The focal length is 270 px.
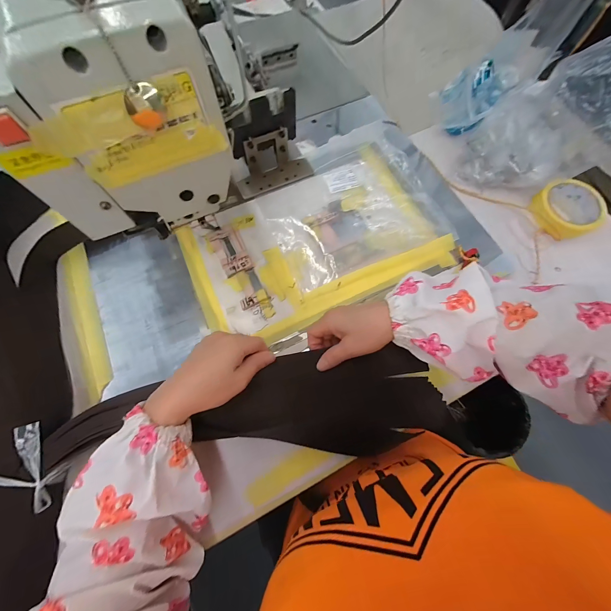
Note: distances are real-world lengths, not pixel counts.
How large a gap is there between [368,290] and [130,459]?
316 mm

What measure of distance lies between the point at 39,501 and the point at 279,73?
2.261 feet

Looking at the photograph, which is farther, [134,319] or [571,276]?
[571,276]

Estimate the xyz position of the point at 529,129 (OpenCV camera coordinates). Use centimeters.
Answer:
(33.1, -26.0, 39.7)

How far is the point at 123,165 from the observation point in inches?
8.33

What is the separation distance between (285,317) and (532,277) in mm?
375

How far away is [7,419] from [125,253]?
9.13 inches

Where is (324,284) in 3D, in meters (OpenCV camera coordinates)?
(0.026, -0.029, 0.377)

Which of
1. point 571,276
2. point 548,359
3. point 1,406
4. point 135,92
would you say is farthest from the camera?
point 571,276

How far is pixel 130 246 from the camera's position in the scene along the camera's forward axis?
1.314 ft

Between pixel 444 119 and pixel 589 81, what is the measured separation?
210mm

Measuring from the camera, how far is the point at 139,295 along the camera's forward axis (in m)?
0.376

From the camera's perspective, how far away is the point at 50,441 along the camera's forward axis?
0.900 ft

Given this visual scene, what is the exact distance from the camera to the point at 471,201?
445 mm

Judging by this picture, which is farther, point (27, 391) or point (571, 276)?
point (571, 276)

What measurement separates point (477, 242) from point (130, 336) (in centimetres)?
52.3

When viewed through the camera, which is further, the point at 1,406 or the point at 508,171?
the point at 508,171

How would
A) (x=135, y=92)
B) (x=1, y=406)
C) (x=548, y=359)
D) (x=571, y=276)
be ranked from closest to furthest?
(x=135, y=92) < (x=548, y=359) < (x=1, y=406) < (x=571, y=276)

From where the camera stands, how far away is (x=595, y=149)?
1.463ft

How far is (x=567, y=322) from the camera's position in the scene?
0.220 meters

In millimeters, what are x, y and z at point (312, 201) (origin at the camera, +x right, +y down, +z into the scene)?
(12, -163, 424)

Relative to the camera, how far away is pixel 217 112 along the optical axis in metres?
0.208

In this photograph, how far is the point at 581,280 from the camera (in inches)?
15.98
